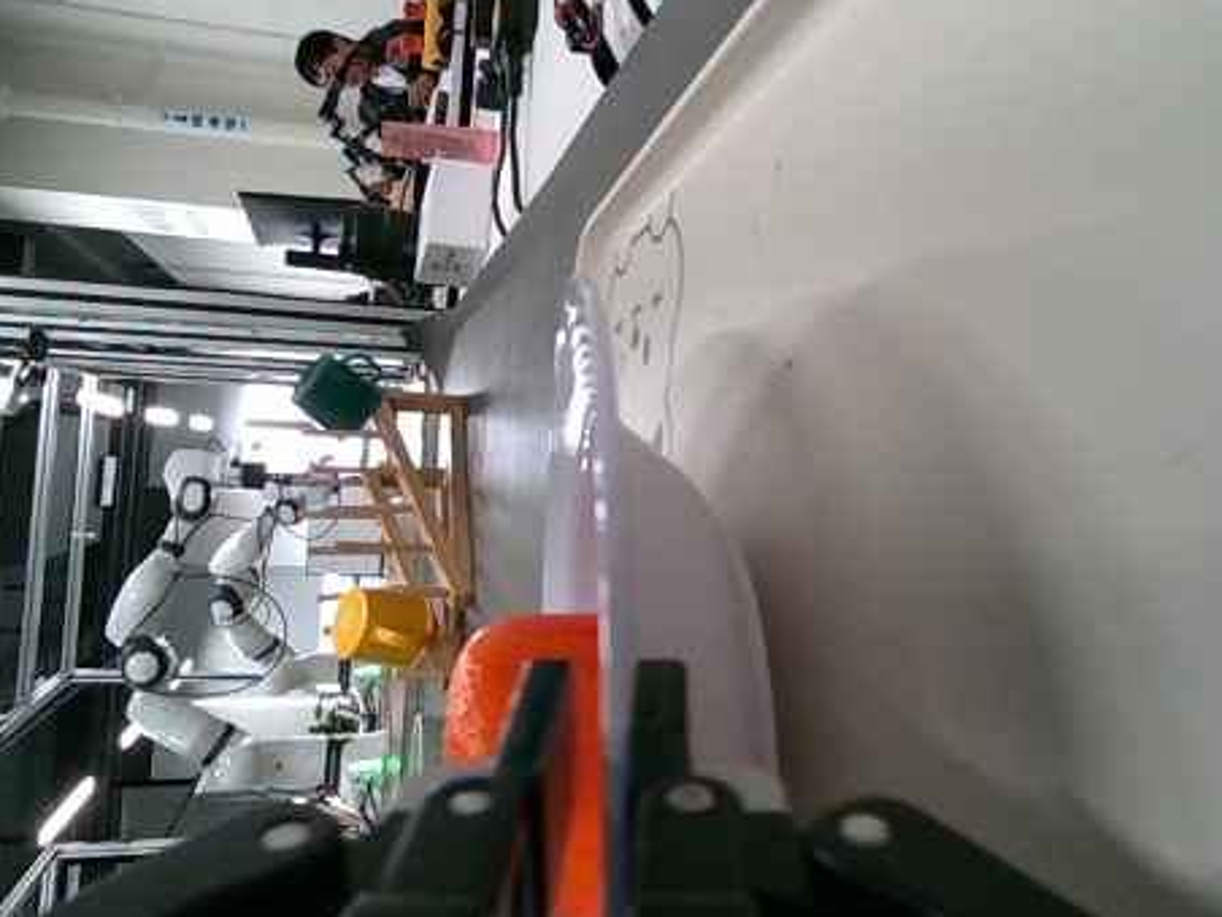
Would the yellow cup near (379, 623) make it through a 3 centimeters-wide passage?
no
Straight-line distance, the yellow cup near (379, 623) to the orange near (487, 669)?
77.6 centimeters
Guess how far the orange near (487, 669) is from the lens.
21.3 centimeters
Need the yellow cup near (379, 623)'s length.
8.8 centimeters
